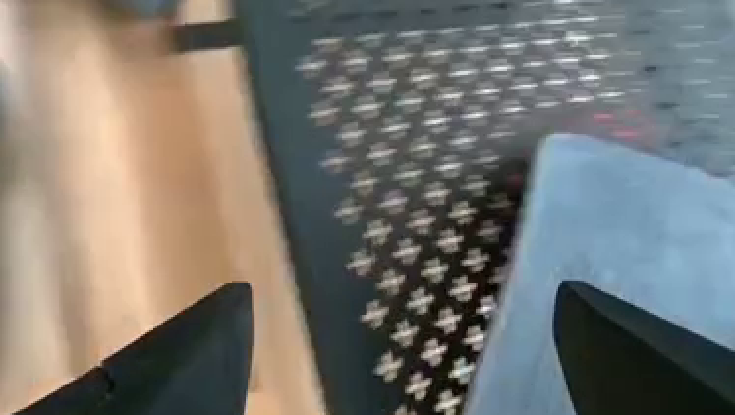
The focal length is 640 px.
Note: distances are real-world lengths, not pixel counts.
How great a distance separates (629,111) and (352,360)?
0.155m

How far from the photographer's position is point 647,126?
260mm

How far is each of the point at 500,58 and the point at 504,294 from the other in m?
0.101

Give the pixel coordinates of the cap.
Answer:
[637,296]

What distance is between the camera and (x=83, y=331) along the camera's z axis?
30.1cm

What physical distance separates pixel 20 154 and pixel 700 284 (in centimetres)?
29.8

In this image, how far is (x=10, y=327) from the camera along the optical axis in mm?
290

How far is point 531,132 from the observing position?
0.777 ft

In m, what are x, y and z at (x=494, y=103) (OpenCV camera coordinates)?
(0.046, -0.038, 0.233)

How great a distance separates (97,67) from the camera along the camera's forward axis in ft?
1.079

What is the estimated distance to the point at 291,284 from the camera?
7.61 inches

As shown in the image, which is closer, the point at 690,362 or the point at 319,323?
the point at 690,362

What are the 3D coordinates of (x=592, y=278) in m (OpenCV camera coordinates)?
(0.066, 0.021, 0.189)

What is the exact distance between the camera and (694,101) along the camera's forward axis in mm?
274

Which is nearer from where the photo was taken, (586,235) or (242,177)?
(586,235)

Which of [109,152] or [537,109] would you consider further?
[109,152]

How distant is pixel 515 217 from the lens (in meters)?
0.223
